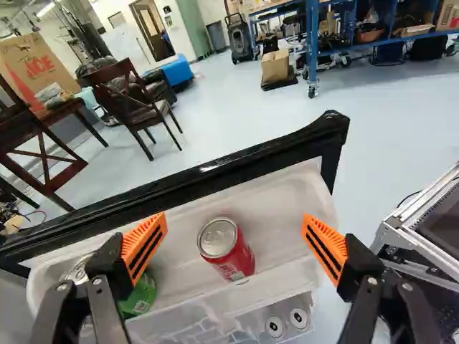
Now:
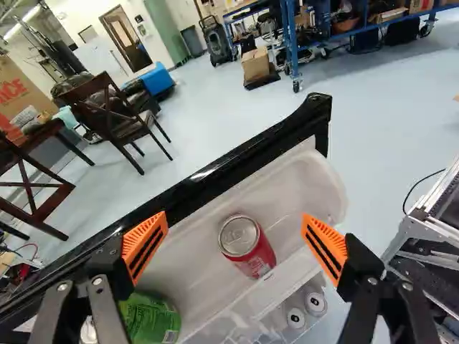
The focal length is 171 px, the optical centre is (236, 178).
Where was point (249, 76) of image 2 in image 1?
[266, 77]
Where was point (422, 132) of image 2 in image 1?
[431, 152]
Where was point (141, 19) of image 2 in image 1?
[169, 10]
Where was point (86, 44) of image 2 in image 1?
[114, 29]
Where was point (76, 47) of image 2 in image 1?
[104, 31]
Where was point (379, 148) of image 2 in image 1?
[384, 162]
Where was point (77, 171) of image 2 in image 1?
[92, 150]
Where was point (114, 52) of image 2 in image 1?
[139, 40]
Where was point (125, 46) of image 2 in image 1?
[150, 35]
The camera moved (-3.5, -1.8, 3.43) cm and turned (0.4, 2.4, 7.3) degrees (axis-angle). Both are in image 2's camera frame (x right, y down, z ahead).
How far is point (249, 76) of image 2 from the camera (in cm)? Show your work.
In image 1: (266, 77)
Lens distortion: small
Without the rotation = (266, 77) rotated by (-0.4, -2.4, -7.3) degrees = (246, 77)
Shift in x = 246 - 249 = -3 px, too small to triangulate
Depth ≈ 264.1 cm
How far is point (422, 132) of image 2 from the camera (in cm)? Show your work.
In image 1: (431, 152)
Lens distortion: too large to triangulate
Depth ≈ 111.3 cm
